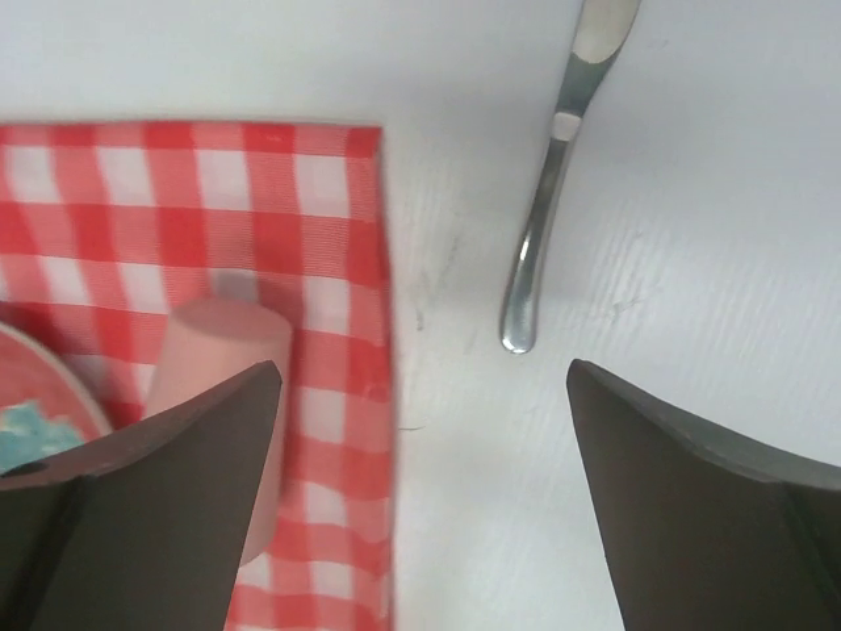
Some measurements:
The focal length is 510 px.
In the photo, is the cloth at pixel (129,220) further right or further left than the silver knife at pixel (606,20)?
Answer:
left
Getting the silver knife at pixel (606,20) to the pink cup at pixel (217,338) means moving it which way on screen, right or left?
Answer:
left
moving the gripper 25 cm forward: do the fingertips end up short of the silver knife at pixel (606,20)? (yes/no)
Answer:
no
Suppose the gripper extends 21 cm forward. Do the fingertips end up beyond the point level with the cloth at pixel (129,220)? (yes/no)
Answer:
yes
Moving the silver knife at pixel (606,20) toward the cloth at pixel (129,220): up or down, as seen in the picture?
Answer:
down
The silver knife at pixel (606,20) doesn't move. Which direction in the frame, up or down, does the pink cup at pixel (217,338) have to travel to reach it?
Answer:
up
